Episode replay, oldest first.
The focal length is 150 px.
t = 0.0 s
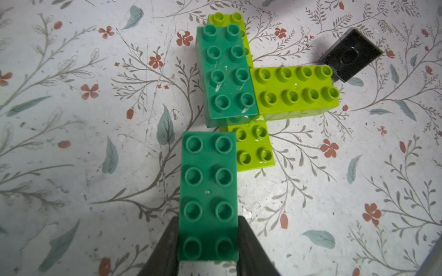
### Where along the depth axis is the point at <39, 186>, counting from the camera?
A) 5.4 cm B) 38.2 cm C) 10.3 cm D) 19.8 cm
C

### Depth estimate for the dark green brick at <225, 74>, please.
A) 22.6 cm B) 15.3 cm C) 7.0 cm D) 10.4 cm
D

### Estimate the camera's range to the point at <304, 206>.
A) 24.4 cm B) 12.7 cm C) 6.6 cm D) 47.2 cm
B

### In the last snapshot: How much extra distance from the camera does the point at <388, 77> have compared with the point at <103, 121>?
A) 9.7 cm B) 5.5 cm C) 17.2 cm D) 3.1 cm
B

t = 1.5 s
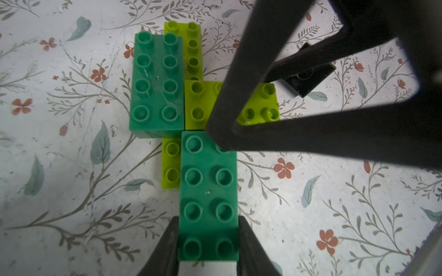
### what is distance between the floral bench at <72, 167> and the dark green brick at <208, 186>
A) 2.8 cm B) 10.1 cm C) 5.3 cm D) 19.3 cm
B

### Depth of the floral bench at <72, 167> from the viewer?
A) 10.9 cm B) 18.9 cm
A

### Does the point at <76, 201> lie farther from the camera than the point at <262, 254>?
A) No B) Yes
B

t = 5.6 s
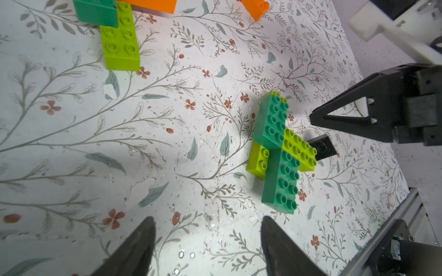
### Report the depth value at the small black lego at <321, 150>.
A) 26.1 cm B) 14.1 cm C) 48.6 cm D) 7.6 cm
A

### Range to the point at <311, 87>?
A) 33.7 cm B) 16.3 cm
A

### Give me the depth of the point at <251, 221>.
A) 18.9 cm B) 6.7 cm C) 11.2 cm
A

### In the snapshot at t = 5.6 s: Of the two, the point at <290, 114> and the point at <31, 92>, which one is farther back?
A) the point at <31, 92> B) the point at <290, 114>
B

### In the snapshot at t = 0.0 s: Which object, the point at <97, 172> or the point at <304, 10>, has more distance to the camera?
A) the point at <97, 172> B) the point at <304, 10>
B

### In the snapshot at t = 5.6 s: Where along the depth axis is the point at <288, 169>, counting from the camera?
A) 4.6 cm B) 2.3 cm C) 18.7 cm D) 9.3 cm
C

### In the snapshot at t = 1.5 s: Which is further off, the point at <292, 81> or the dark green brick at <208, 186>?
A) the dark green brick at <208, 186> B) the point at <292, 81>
B

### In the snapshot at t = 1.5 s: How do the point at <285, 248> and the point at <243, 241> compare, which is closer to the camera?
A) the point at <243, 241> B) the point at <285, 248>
A

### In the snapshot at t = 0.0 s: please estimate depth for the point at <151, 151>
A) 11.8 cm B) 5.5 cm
A

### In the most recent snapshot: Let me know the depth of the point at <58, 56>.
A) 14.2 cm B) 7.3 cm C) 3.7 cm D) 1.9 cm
A

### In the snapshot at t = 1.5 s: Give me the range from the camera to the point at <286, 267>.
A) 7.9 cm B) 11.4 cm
B

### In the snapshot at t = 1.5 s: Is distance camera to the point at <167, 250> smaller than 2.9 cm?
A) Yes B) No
B

